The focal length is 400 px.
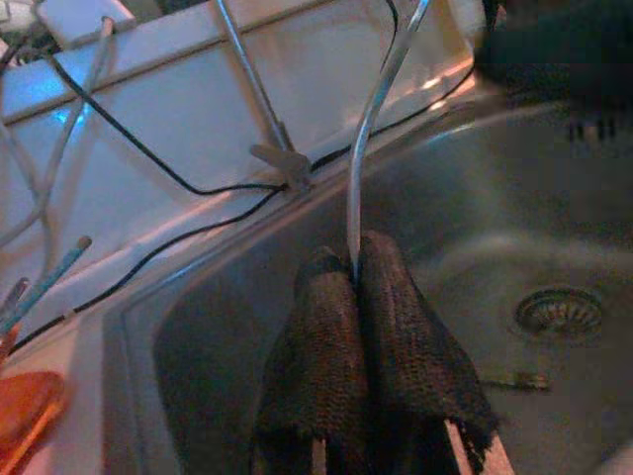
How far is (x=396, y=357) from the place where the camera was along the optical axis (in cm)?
6.0

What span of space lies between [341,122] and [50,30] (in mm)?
349

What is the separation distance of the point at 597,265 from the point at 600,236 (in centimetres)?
3.3

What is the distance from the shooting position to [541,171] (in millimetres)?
461

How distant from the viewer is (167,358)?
1.059 ft

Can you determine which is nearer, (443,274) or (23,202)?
(23,202)

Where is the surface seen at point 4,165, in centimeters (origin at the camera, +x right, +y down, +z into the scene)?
(-30.4, -7.3, 38.5)

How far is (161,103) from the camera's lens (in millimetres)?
446

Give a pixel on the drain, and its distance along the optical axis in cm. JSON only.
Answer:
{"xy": [560, 312], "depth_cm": 43.4}

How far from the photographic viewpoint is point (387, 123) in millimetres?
602

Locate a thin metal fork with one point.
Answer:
[354, 192]

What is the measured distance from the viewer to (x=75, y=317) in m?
0.420

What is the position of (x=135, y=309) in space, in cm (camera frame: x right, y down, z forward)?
(-17.7, 6.7, 38.7)

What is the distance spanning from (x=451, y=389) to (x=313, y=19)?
56.2cm

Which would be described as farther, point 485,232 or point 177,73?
point 485,232

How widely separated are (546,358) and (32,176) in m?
0.546

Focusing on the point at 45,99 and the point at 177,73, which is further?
the point at 177,73

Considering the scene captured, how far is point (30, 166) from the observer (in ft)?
1.300

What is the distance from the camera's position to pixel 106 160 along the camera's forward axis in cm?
43.3
